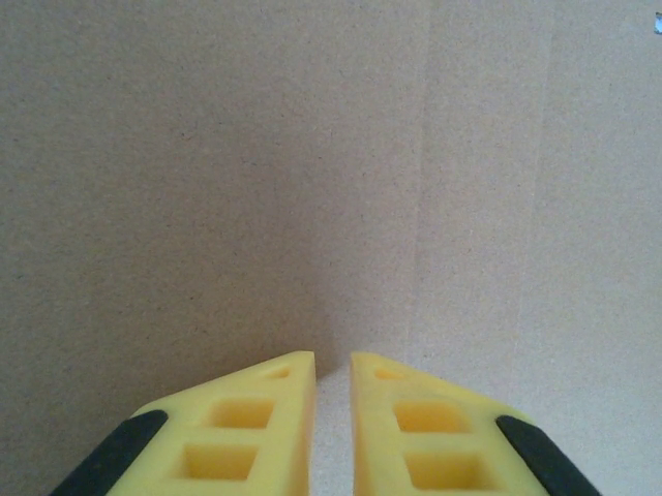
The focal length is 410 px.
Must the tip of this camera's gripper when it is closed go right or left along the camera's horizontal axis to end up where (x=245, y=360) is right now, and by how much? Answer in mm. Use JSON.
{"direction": "left", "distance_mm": 20}

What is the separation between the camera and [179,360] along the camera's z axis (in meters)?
0.082

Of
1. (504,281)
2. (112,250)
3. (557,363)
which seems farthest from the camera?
(557,363)

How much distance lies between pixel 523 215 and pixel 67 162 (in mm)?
123

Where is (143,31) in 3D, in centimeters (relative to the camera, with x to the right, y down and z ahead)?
(-3.3, -3.8, 7.1)

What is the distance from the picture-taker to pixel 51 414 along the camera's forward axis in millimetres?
73

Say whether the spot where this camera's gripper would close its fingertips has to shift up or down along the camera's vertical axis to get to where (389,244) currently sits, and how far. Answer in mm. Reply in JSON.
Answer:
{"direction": "up", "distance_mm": 30}

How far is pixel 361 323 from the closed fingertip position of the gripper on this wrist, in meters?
0.015

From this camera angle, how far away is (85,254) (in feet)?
0.235

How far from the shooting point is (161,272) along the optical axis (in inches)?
3.08

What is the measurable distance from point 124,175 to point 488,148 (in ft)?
0.313

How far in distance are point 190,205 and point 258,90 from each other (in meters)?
0.027

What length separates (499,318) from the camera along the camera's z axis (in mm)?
130

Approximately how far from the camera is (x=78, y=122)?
0.068 meters

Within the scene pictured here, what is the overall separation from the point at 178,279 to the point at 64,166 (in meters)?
0.028

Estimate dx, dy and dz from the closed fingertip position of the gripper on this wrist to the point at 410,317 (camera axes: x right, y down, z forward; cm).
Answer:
(2.1, -1.0, 1.6)

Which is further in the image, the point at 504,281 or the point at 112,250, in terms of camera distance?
the point at 504,281

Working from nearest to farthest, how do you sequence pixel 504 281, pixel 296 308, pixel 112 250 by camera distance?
1. pixel 112 250
2. pixel 296 308
3. pixel 504 281

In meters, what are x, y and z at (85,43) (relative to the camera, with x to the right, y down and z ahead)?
(-0.041, -0.034, 0.067)

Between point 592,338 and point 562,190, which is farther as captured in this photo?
point 592,338

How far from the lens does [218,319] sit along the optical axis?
8.5 centimetres

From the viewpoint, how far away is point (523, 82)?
0.120 metres

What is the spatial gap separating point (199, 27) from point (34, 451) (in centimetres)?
8.3

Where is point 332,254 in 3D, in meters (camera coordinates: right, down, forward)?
(0.001, 0.002, 0.096)

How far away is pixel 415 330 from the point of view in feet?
0.370

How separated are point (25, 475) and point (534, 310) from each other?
5.62 inches

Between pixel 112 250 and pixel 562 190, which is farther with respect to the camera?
pixel 562 190
